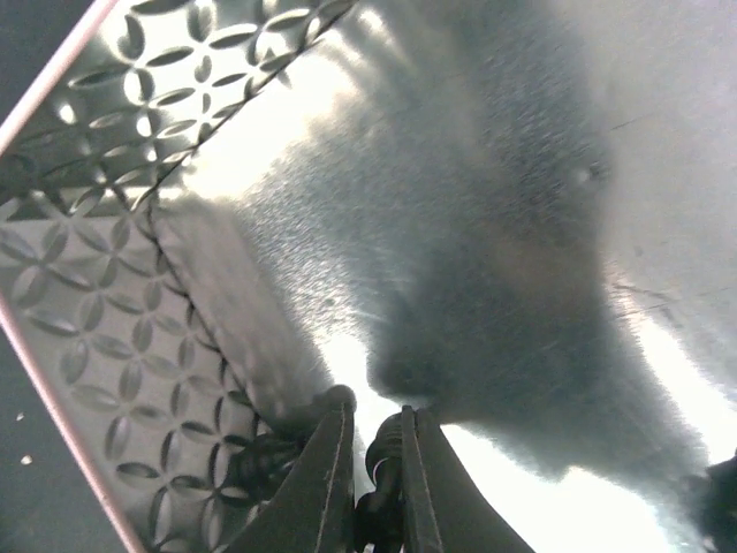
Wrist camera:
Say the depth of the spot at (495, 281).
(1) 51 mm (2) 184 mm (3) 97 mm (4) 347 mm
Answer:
3
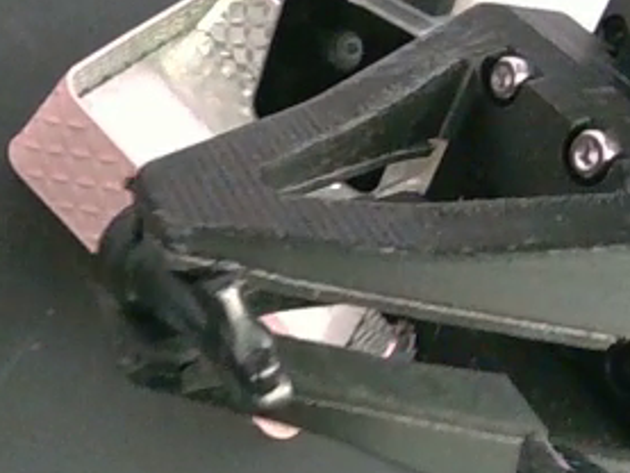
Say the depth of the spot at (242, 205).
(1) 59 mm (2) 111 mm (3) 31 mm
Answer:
2
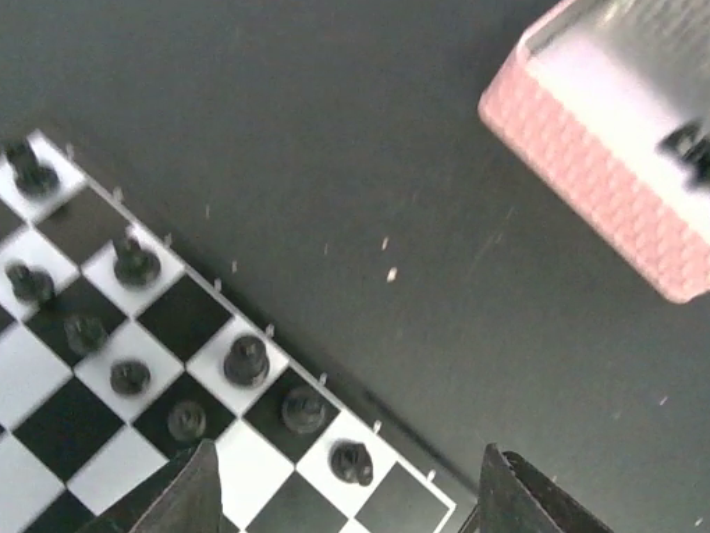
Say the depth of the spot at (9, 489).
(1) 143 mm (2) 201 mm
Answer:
2
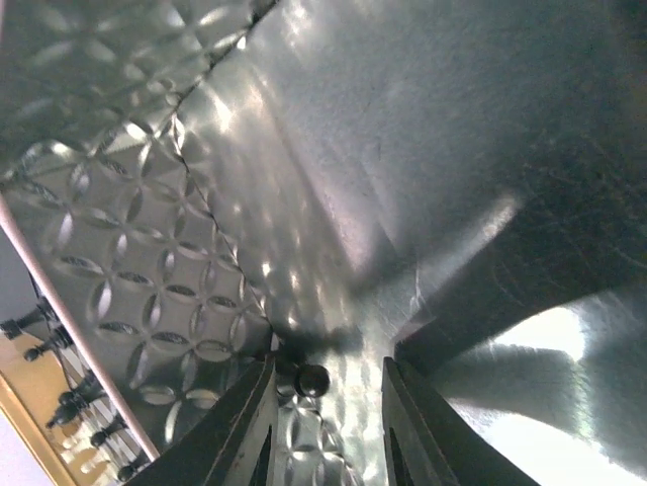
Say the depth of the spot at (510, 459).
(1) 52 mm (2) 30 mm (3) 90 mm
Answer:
3
